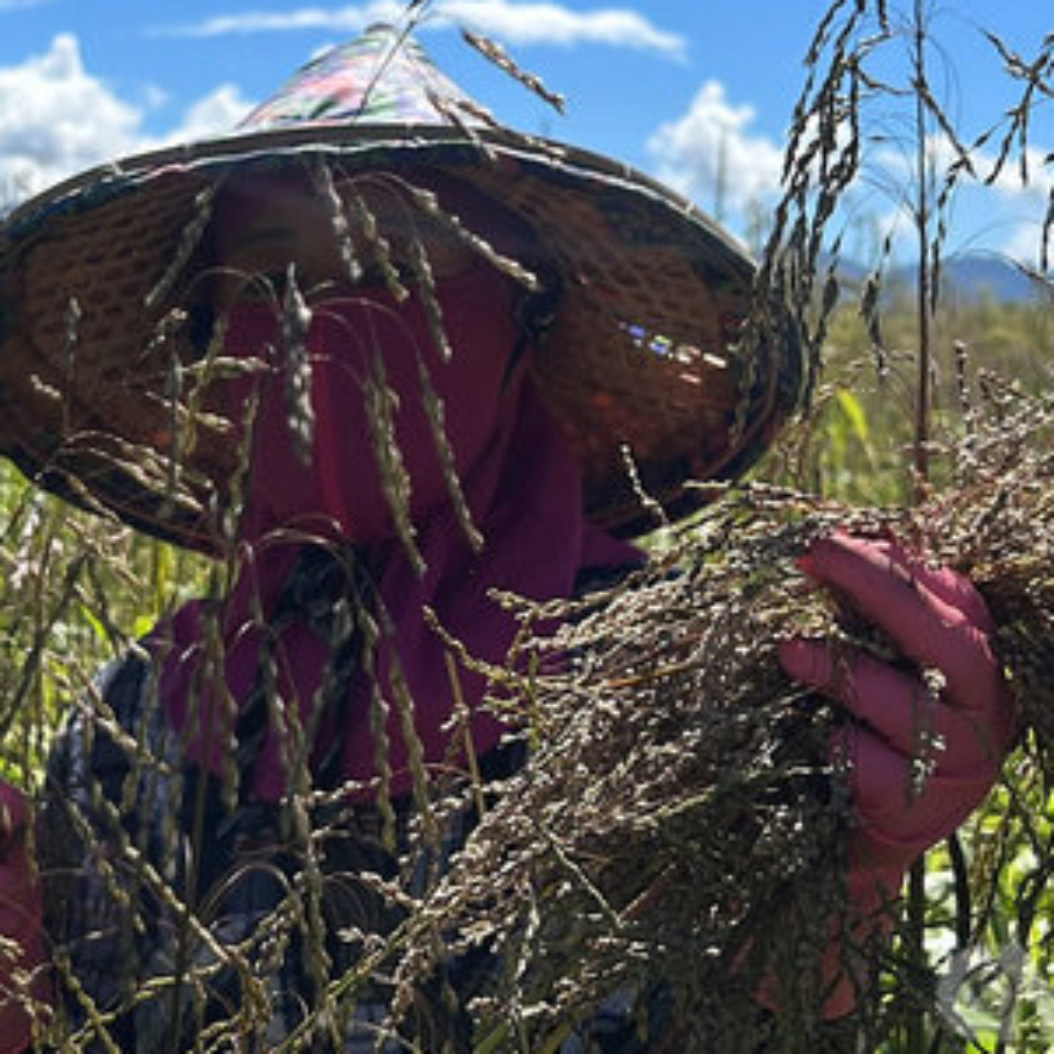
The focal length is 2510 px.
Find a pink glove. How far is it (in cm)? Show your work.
Location: (905, 705)
Endpoints: (891, 544), (891, 901)
Apparent size = 901 − 544 = 357 px
Physical size ≈ 15.4 cm
Depth = focal length × physical size / apparent size = 2510 × 15.4 / 357 = 108.3 cm
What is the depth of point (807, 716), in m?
1.091
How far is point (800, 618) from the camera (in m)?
1.078
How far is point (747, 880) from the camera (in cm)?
106.9
